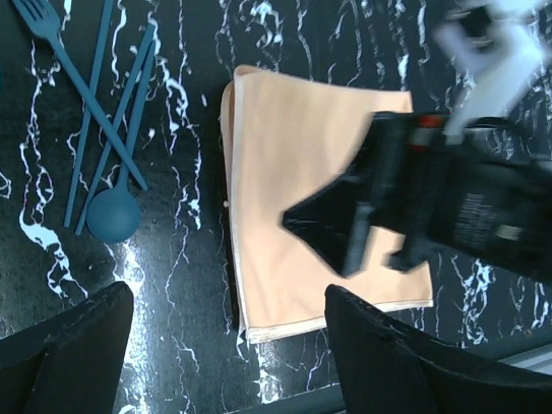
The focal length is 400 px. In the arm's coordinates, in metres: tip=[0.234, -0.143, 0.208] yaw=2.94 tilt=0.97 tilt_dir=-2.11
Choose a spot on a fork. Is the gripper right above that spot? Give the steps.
Fork: at (39, 14)
Where the gripper would land: (126, 268)
Offset right in the picture: about -0.071 m
Offset up in the picture: about 0.191 m
Picture right, in the arm's axes = (cos(yaw), sin(yaw)) = (cos(2.94), sin(2.94)) = (-0.980, 0.200)
Picture up, in the arm's axes = (-sin(yaw), cos(yaw)) = (-0.200, -0.980)
Move = offset right * picture right + offset up * picture up = -0.071 * (-0.980, 0.200) + 0.191 * (-0.200, -0.980) = (0.031, -0.201) m
New position = tip + move = (0.234, -0.143) + (0.031, -0.201) = (0.265, -0.344) m
Length of the move = sqrt(0.031^2 + (-0.201)^2) = 0.203 m
Lined up (within 0.02 m)? 0.203 >= 0.02, so no
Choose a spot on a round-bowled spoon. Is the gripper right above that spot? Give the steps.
Round-bowled spoon: at (114, 217)
Where the gripper would land: (126, 268)
Offset right in the picture: about -0.012 m
Offset up in the picture: about 0.042 m
Picture right, in the arm's axes = (cos(yaw), sin(yaw)) = (cos(2.94), sin(2.94)) = (-0.980, 0.200)
Picture up, in the arm's axes = (-sin(yaw), cos(yaw)) = (-0.200, -0.980)
Move = offset right * picture right + offset up * picture up = -0.012 * (-0.980, 0.200) + 0.042 * (-0.200, -0.980) = (0.003, -0.044) m
New position = tip + move = (0.234, -0.143) + (0.003, -0.044) = (0.237, -0.187) m
Length of the move = sqrt(0.003^2 + (-0.044)^2) = 0.044 m
Lined up (within 0.02 m)? 0.044 >= 0.02, so no
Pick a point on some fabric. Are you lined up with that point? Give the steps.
Fabric: at (292, 131)
Where the gripper would land: (126, 268)
Offset right in the picture: about 0.161 m
Offset up in the picture: about 0.138 m
Picture right, in the arm's axes = (cos(yaw), sin(yaw)) = (cos(2.94), sin(2.94)) = (-0.980, 0.200)
Picture up, in the arm's axes = (-sin(yaw), cos(yaw)) = (-0.200, -0.980)
Move = offset right * picture right + offset up * picture up = 0.161 * (-0.980, 0.200) + 0.138 * (-0.200, -0.980) = (-0.185, -0.103) m
New position = tip + move = (0.234, -0.143) + (-0.185, -0.103) = (0.049, -0.246) m
Length of the move = sqrt((-0.185)^2 + (-0.103)^2) = 0.212 m
Lined up (within 0.02 m)? 0.212 >= 0.02, so no
